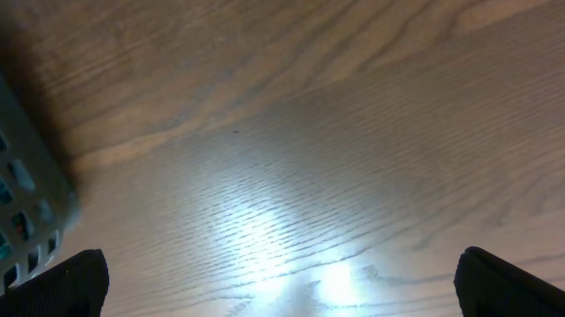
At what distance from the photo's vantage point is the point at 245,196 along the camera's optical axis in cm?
29.7

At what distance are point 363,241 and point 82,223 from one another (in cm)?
28.0

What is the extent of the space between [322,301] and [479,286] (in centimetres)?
27.6

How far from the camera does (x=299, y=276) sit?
0.32m

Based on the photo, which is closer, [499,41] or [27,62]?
[499,41]

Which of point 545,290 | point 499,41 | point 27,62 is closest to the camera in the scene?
point 545,290

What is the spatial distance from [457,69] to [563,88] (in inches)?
3.49

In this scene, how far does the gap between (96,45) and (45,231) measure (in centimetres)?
15.7

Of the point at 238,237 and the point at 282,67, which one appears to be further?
the point at 238,237

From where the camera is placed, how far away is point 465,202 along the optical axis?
288 millimetres

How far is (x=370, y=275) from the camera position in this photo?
1.038ft

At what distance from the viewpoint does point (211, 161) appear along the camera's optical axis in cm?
28.9

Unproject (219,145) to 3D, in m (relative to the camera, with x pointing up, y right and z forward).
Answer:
(0.012, -0.056, 0.284)

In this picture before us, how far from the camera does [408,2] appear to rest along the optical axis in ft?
0.80

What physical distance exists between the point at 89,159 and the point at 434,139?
314mm

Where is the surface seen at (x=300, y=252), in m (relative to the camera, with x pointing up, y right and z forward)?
(-0.093, 0.018, 0.313)

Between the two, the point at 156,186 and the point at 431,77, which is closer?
the point at 431,77

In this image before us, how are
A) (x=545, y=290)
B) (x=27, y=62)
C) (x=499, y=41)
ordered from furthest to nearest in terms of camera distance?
(x=27, y=62) → (x=499, y=41) → (x=545, y=290)

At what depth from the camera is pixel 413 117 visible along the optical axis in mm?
268

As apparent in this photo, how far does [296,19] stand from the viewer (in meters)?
0.25

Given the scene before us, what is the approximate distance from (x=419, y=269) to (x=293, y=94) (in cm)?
21.3

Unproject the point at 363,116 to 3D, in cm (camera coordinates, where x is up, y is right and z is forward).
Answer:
(3.6, 7.0, 27.0)

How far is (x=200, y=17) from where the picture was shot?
253mm
